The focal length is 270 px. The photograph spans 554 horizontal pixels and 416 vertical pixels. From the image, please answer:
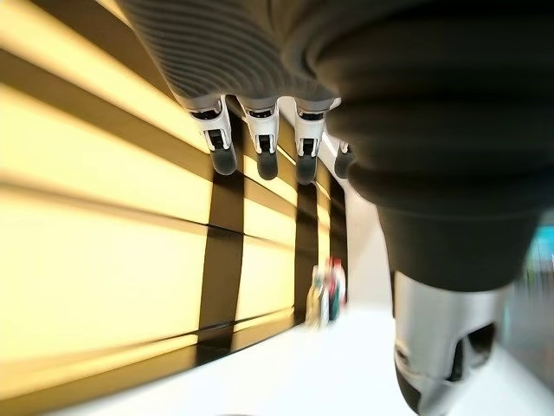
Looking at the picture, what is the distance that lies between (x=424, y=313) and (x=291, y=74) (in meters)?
0.09

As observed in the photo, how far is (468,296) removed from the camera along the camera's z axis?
8.3cm

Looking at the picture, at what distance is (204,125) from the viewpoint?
13.8 cm

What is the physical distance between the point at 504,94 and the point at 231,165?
14.3 centimetres

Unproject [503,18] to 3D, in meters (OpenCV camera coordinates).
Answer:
(0.037, -0.035, 0.045)

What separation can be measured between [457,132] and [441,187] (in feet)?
0.04

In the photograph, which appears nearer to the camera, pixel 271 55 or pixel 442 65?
pixel 442 65

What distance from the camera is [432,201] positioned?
65mm

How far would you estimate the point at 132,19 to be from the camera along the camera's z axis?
0.07 m

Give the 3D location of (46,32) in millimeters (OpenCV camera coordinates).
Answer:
(-291, -235, 328)

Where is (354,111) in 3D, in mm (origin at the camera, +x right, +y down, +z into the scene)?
(17, -27, 65)

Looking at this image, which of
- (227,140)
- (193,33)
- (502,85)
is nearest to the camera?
(502,85)

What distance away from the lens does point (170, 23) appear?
0.235 feet

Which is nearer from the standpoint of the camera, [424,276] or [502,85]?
[502,85]

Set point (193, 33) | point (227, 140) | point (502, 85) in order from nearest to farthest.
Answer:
point (502, 85) < point (193, 33) < point (227, 140)

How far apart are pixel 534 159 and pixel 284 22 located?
0.06m

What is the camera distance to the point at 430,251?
0.259ft

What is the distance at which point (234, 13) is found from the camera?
66 millimetres

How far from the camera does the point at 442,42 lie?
0.05 m

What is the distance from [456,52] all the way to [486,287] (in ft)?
0.21

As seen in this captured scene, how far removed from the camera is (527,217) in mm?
73

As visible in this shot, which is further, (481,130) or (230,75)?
(230,75)

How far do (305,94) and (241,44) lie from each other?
0.03 metres
